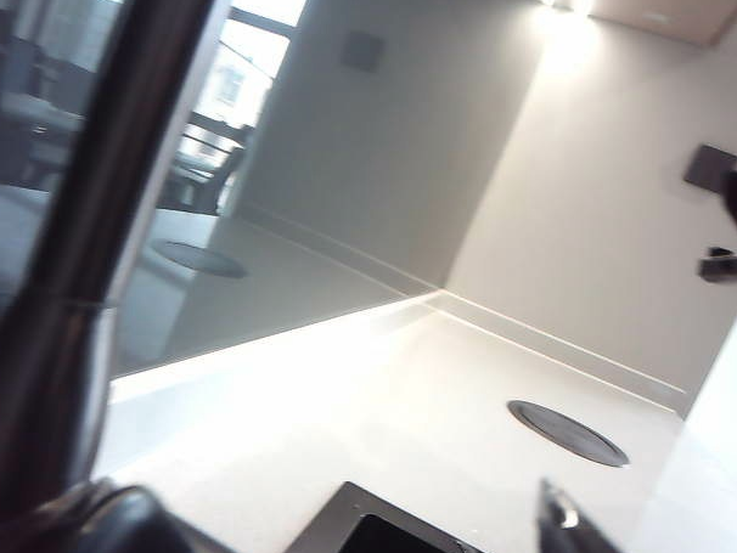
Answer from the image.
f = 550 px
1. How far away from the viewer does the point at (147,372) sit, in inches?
About 13.6 inches.
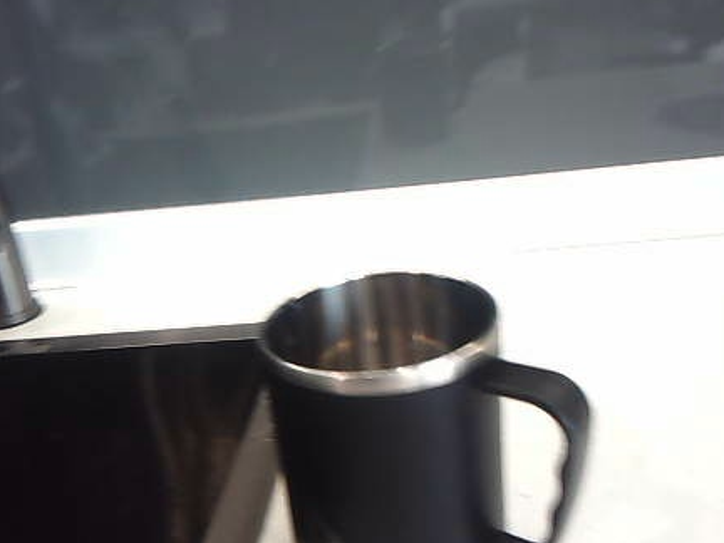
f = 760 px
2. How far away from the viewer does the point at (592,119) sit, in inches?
About 23.1 inches.
